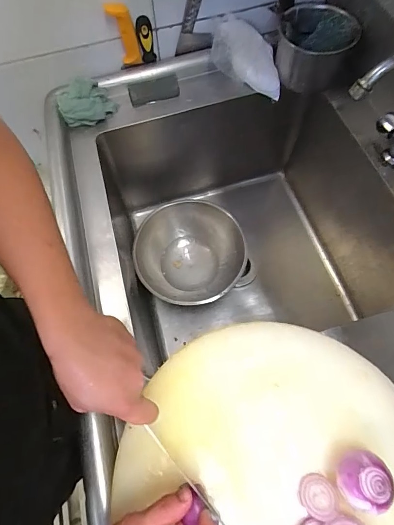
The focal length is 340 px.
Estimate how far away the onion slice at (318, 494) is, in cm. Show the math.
Edges: (318, 473), (318, 521)
Real span ≈ 5.1 cm
Span in the image = 521 − 473 = 48 px
Distance from the camera = focal length × real span / span in the image = 340 × 5.1 / 48 = 36.1 cm
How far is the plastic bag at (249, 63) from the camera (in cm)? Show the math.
Edges: (218, 19), (277, 100)
Real span ≈ 21.7 cm
Span in the image = √((277 − 218)² + (100 − 19)²) = 100 px
Distance from the camera = focal length × real span / span in the image = 340 × 21.7 / 100 = 73.8 cm
